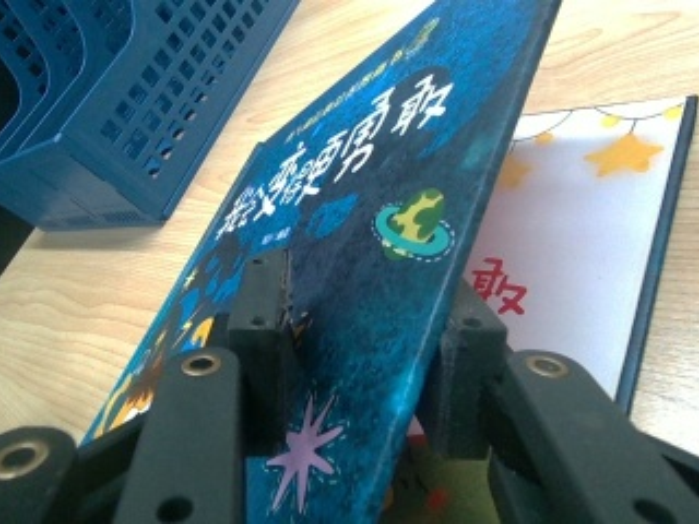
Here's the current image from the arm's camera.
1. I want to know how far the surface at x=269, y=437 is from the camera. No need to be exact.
Its depth is about 0.08 m.
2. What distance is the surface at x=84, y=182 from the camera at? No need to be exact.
Its depth is about 0.31 m.
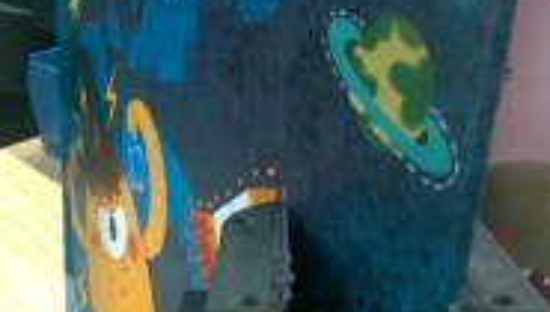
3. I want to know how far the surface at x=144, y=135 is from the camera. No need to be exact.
Its depth is about 0.17 m.
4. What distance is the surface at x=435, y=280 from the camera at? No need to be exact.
Its depth is about 0.07 m.
